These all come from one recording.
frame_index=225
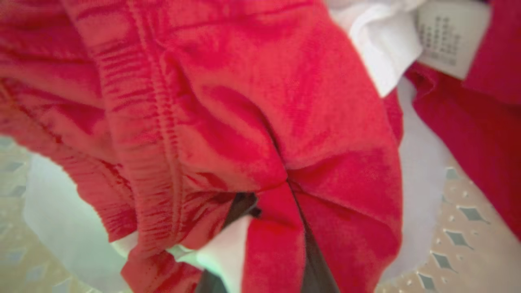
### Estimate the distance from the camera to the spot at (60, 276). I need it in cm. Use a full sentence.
From where the picture was taken, the spot at (60, 276) is about 9.6 cm away.

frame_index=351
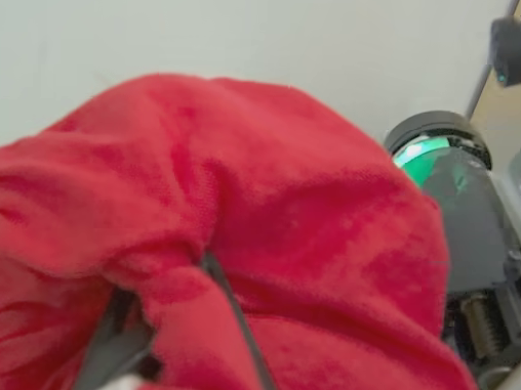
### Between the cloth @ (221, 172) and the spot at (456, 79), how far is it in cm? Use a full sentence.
The actual distance between the spot at (456, 79) and the cloth @ (221, 172) is close to 163.5 cm.

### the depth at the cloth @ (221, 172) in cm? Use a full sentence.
The distance between the lens and the cloth @ (221, 172) is 8.8 cm.

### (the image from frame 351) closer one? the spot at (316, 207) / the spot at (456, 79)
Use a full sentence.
Checking the spot at (316, 207) against the spot at (456, 79), the one with less depth is the spot at (316, 207).

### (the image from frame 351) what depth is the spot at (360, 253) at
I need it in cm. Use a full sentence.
The estimated depth of the spot at (360, 253) from the camera is 9.9 cm.

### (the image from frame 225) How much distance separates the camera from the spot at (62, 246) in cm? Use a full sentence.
Measured from the camera, the spot at (62, 246) is 10.1 cm away.

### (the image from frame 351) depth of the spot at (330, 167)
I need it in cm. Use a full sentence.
The camera is separated from the spot at (330, 167) by 9.6 cm.

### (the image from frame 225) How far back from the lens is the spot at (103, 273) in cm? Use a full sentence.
The spot at (103, 273) lies at roughly 10.5 cm from the camera.

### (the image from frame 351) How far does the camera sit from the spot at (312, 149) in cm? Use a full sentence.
Measured from the camera, the spot at (312, 149) is 9.8 cm away.

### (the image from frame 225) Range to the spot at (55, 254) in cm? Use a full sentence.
Relative to the camera, the spot at (55, 254) sits at a depth of 9.9 cm.

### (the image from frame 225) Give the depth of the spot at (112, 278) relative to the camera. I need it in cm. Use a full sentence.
The depth of the spot at (112, 278) is 10.5 cm.

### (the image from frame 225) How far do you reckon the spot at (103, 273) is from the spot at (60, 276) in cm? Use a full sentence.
Measured in 3D, the distance from the spot at (103, 273) to the spot at (60, 276) is 2.0 cm.

